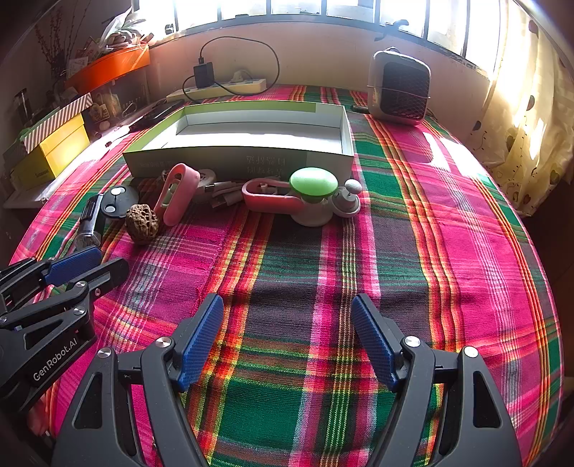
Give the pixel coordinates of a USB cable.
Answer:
[233, 198]

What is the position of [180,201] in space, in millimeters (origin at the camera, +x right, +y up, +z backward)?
(-80, 30, -153)

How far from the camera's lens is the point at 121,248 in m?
0.148

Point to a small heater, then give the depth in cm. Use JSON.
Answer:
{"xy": [398, 88], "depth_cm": 26.3}

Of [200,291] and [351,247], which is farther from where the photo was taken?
[351,247]

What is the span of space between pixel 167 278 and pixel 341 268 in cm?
11.6

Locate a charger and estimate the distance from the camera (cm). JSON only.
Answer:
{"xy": [204, 75], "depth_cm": 40.5}

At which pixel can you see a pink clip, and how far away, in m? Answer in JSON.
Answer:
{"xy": [178, 194], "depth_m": 0.149}

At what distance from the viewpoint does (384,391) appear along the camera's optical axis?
88mm

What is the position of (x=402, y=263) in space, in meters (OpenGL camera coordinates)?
(0.083, -0.016, -0.140)

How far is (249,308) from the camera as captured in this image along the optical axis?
12.1 cm

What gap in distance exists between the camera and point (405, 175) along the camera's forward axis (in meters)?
0.209

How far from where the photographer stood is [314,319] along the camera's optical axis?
0.117 m

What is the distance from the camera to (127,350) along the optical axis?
0.098 meters

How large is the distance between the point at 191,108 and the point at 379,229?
0.314 m

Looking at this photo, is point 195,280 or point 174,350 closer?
point 174,350

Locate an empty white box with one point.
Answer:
(346,132)

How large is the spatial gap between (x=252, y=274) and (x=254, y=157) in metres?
0.101

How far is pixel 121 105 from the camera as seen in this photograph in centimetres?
40.1

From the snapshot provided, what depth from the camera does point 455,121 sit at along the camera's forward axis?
1.489 feet

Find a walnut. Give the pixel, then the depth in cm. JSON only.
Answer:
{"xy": [142, 218], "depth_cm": 13.6}

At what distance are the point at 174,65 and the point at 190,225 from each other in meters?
0.643

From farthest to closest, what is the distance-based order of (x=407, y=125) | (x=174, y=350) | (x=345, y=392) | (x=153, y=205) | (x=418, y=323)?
(x=407, y=125) → (x=153, y=205) → (x=418, y=323) → (x=345, y=392) → (x=174, y=350)
